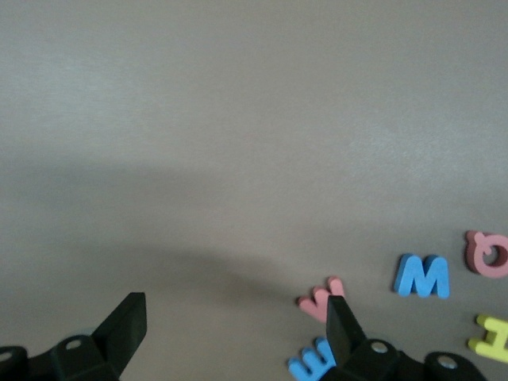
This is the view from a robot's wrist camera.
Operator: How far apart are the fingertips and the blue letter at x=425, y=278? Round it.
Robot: Distance is 15 cm.
